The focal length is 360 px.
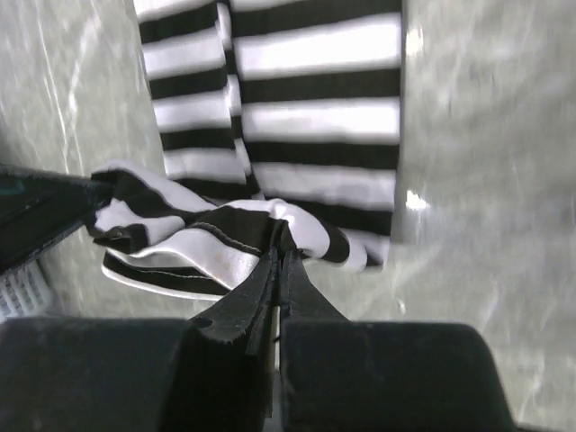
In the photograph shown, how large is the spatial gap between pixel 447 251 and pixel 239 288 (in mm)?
140

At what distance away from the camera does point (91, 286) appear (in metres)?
0.440

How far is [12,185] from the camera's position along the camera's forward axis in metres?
0.186

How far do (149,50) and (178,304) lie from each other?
23.1cm

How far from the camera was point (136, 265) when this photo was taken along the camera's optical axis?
182 mm

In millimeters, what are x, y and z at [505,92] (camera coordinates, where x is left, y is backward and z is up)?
(-96, -160, 56)

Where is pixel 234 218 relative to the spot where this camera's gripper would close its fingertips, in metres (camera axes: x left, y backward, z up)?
(0.023, -0.015, 0.017)

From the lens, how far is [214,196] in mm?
273

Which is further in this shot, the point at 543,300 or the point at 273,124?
the point at 273,124

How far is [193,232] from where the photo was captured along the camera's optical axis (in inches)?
6.51

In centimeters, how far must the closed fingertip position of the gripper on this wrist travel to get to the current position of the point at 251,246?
1.7

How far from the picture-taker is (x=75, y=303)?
483 millimetres

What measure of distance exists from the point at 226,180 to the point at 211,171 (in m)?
0.015

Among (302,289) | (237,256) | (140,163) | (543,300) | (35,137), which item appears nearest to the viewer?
(302,289)

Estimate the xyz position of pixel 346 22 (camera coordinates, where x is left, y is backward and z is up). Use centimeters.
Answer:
(-2.7, -18.5, 10.1)

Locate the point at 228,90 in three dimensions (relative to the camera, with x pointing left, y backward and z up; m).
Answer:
(0.045, -0.238, 0.083)

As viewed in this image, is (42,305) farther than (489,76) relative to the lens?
Yes

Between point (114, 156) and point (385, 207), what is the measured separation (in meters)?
0.257

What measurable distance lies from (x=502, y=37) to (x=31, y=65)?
1.346 feet

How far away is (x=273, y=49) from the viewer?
21.2cm

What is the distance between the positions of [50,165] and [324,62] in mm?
353

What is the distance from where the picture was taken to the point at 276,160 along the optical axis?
23.6 cm

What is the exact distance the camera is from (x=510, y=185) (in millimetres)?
171

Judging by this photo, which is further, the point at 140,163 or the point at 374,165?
the point at 140,163

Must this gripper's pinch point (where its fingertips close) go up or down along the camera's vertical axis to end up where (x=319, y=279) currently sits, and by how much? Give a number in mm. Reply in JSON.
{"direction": "down", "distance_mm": 27}

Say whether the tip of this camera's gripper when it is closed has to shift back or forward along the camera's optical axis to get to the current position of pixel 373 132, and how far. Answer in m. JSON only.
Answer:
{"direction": "forward", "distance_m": 0.048}

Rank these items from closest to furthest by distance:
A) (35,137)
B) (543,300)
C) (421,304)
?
(543,300), (421,304), (35,137)
